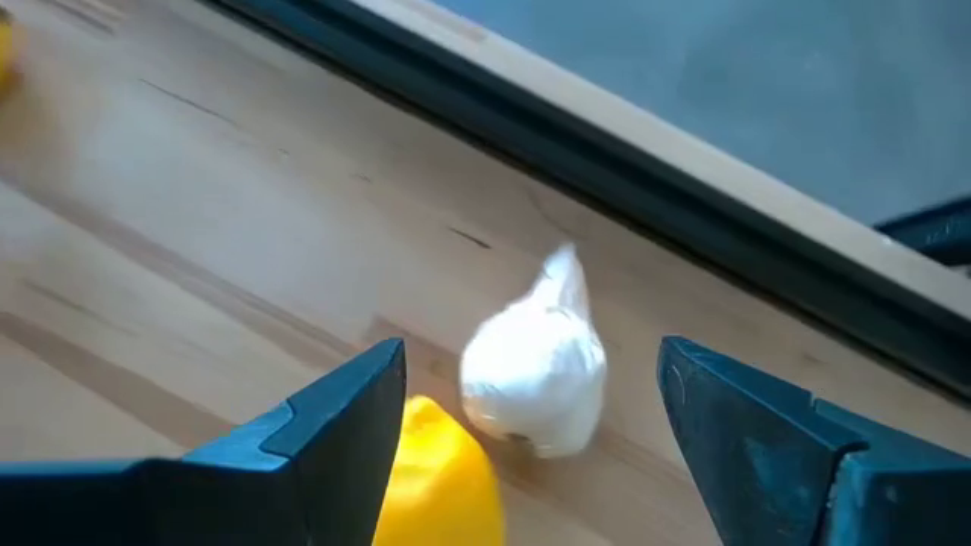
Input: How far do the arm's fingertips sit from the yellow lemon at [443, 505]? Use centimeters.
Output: 4.6
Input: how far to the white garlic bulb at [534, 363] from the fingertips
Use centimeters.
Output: 2.2
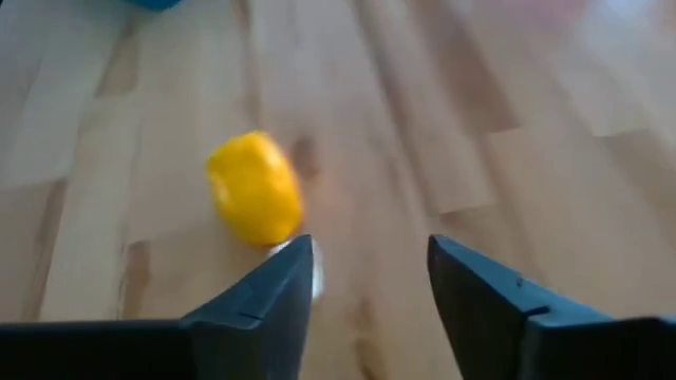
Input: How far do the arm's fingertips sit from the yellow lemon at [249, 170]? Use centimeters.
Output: 9.0
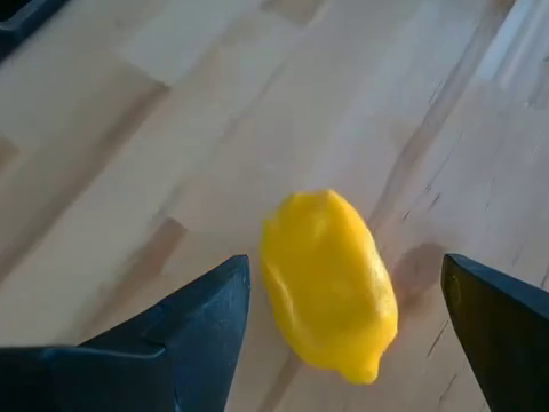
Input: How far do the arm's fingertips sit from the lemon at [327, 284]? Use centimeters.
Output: 1.2
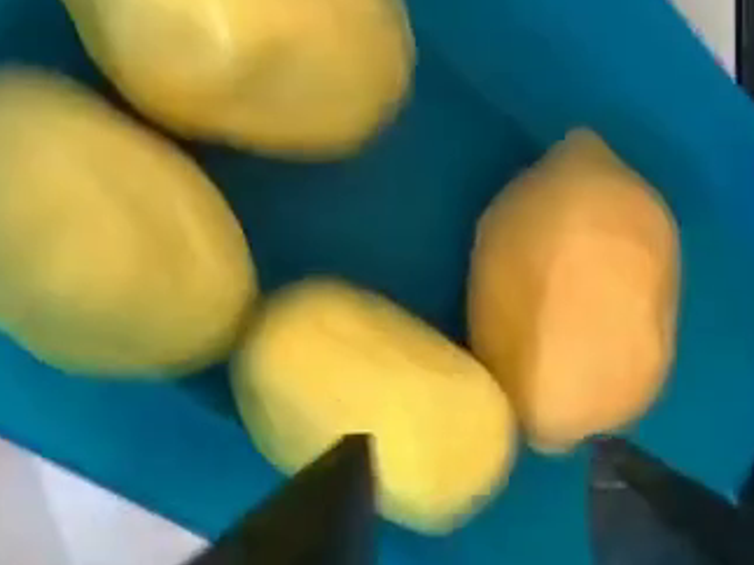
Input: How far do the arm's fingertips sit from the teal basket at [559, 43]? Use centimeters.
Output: 11.3
